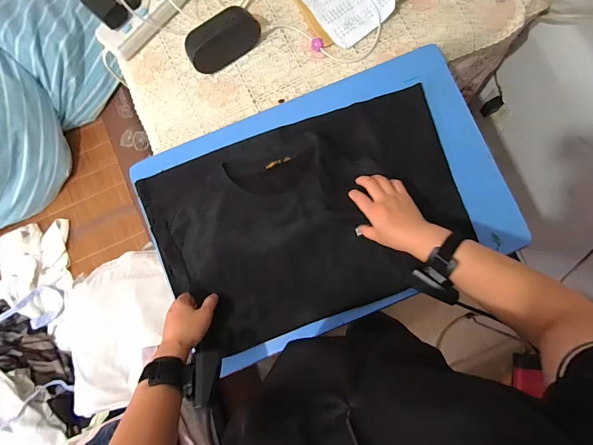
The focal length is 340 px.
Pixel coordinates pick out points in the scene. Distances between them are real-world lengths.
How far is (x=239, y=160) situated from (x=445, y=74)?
0.395 metres

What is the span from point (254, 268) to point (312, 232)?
114 mm

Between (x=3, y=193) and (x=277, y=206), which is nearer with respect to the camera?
(x=277, y=206)

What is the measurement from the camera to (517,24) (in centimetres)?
61.8

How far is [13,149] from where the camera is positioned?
2.974 ft

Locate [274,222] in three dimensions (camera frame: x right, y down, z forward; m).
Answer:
(-0.036, 0.000, 0.589)

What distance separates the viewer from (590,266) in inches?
32.91

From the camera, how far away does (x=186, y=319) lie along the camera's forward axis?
505mm

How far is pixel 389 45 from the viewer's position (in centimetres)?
63.4

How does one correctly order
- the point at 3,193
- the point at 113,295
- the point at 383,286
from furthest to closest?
1. the point at 3,193
2. the point at 113,295
3. the point at 383,286

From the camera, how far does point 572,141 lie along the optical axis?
2.430 feet

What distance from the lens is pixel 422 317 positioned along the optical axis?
1299mm

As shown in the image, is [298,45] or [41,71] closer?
[298,45]

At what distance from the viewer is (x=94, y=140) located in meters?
1.042

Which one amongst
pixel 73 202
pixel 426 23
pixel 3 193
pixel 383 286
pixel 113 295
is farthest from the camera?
pixel 73 202

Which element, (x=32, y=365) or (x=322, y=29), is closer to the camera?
(x=322, y=29)

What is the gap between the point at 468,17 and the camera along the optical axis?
62.5cm

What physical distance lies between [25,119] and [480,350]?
1.583m

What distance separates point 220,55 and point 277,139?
0.191m

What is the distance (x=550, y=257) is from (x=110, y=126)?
1.351 m

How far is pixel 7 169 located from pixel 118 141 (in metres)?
0.258

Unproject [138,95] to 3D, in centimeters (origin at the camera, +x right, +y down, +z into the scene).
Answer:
(-30.0, -24.4, 68.2)

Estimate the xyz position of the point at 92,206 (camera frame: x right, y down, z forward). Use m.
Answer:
(-0.569, -0.045, 1.014)
